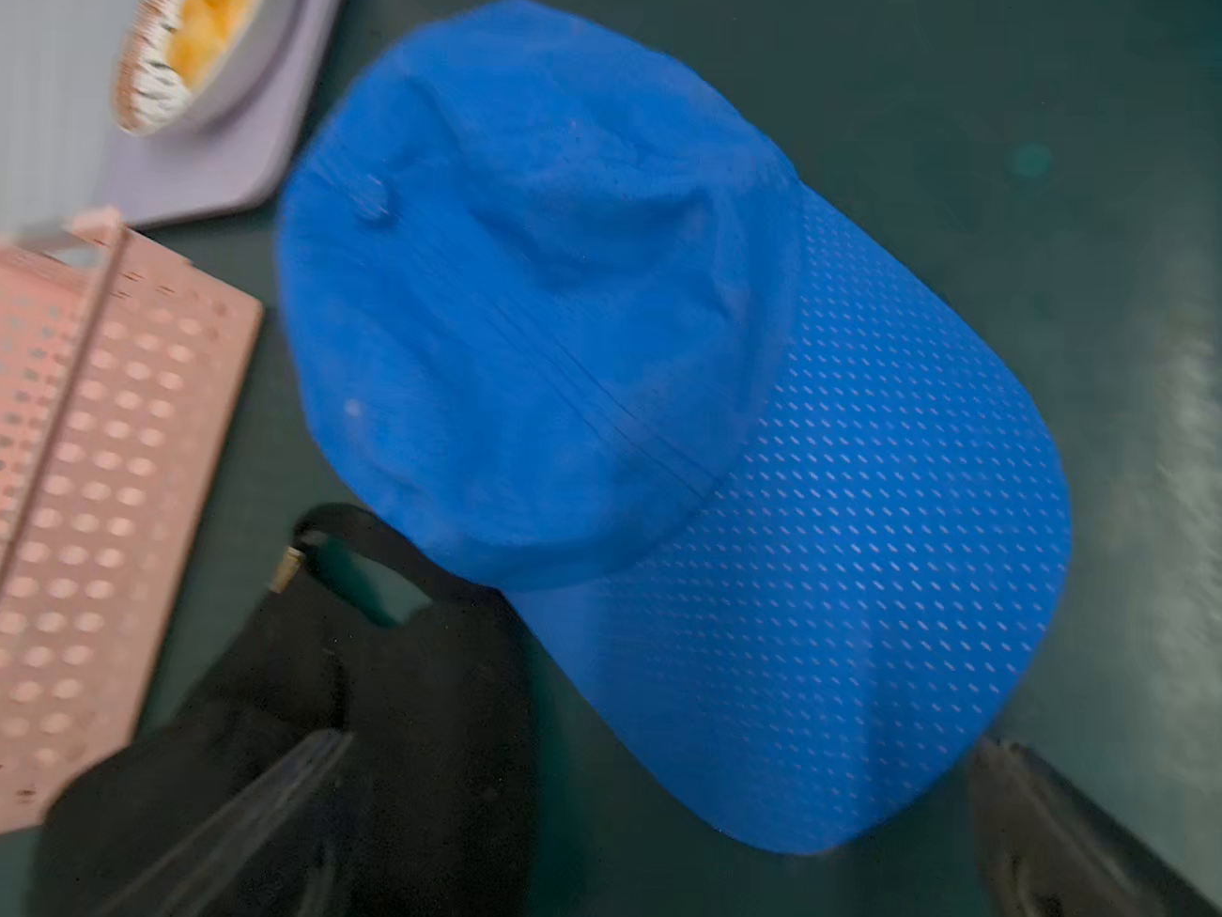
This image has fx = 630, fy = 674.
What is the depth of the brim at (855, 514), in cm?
17.6
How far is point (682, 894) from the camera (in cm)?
18.7
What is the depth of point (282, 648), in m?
0.27
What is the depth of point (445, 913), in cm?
18.9
